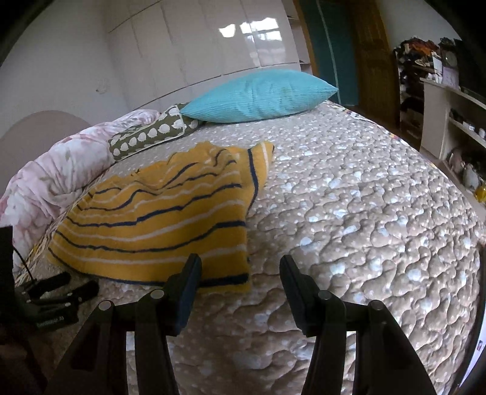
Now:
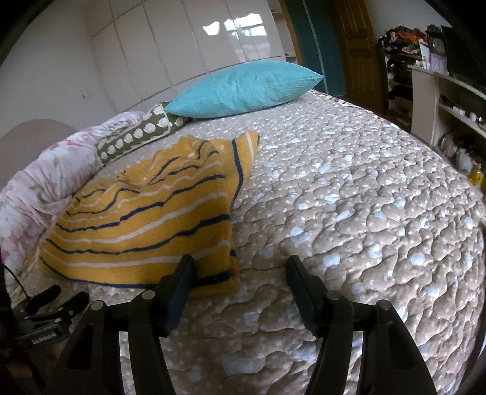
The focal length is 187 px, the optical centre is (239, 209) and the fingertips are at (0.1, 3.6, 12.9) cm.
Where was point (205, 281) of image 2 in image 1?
[216, 282]
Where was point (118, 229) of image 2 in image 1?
[134, 229]
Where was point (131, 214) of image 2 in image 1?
[148, 216]
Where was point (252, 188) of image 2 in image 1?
[266, 198]
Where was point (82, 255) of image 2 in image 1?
[95, 251]
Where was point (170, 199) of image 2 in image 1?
[189, 204]
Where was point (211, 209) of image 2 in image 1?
[228, 215]
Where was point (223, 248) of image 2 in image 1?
[239, 252]
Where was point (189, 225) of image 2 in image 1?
[208, 230]
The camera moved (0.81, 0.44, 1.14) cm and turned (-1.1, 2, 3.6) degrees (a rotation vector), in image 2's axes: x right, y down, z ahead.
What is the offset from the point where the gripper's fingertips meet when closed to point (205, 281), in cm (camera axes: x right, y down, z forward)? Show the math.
Same point in image 1: (216, 282)
Lens distortion: too large to triangulate
Estimated depth ≈ 11.3 cm
Right of the camera ≈ -2.2 cm
Down from the camera ≈ 4.7 cm
From the fingertips = (right, down, depth) − fingertips = (-2.2, 4.7, 11.3) − (0.1, 3.6, 12.9) = (-2.3, 1.1, -1.6) cm
If I closed now, would that point be between the fingertips? maybe
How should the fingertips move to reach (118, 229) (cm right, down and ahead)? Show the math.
Same point in image 1: (134, 229)
Lens distortion: too large to triangulate
Estimated depth ≈ 17.5 cm
Right of the camera ≈ -13.5 cm
Down from the camera ≈ 2.3 cm
From the fingertips = (right, down, depth) − fingertips = (-13.5, 2.3, 17.5) − (0.1, 3.6, 12.9) = (-13.6, -1.3, 4.6) cm
If I closed now, would that point be between the fingertips? no
